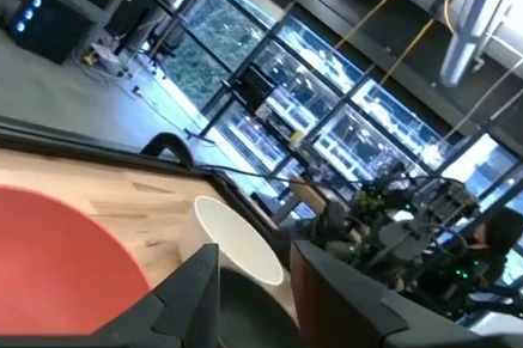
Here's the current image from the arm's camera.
The lateral shift required before the jaws line up with the red bowl at (11, 260) is 0.153m left.
The vertical component of the red bowl at (11, 260)'s offset from the gripper axis, in the wrist image, is 0.080m down.
The forward distance from the fingertips along the tool axis to the red bowl at (11, 260) is 0.136m.
